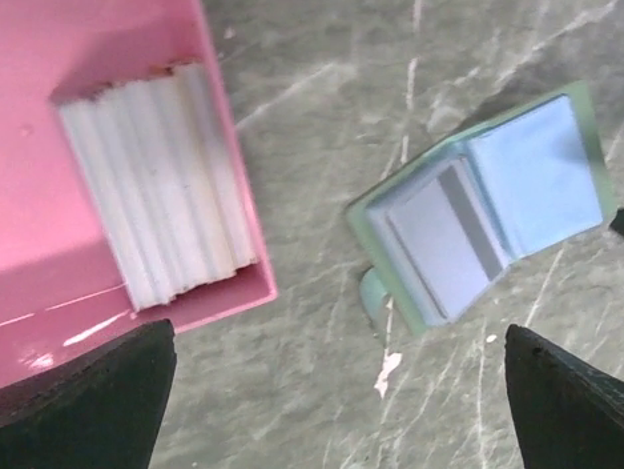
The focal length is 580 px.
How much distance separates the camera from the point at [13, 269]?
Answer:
27.1 centimetres
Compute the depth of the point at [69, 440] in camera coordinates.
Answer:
9.8 centimetres
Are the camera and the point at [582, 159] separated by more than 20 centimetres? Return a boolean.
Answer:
True
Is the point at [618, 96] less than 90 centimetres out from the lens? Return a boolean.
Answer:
True
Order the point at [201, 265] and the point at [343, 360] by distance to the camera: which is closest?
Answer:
The point at [201, 265]
